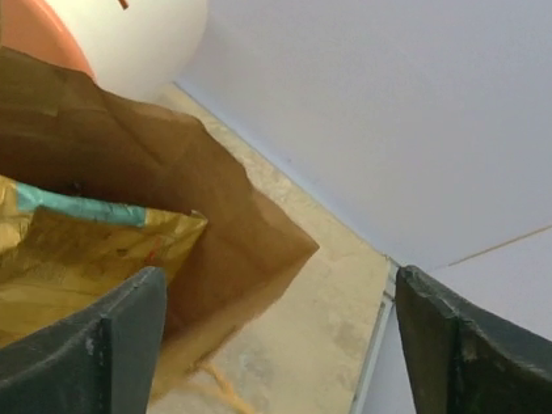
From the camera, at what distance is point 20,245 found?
0.303 meters

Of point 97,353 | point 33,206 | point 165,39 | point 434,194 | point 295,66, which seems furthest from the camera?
point 434,194

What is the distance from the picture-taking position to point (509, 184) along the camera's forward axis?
24.22 inches

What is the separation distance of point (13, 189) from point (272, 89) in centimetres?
40.4

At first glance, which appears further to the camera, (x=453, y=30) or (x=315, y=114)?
(x=315, y=114)

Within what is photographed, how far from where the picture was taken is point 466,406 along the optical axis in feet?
0.305

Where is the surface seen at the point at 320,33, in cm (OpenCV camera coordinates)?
(4.9, -19.0, 56.8)

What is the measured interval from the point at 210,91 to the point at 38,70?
0.400m

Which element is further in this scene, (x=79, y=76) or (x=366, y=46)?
(x=366, y=46)

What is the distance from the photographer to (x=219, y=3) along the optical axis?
58.6cm

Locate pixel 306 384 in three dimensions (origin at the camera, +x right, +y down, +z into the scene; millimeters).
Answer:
(36, 211, 604)

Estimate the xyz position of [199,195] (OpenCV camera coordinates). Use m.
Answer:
(-0.054, -0.008, 0.368)

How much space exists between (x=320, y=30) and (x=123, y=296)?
0.503m

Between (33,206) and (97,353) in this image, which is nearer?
(97,353)

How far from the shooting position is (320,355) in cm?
63.2

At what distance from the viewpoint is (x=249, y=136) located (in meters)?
0.701

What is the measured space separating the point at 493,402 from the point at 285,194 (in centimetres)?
62.4

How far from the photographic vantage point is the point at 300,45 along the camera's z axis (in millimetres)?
587

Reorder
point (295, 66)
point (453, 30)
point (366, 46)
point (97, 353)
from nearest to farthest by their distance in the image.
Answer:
point (97, 353)
point (453, 30)
point (366, 46)
point (295, 66)

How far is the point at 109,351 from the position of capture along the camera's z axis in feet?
0.338

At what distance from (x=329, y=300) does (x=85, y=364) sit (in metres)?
0.600

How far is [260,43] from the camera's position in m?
0.604

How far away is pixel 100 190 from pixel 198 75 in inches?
12.38
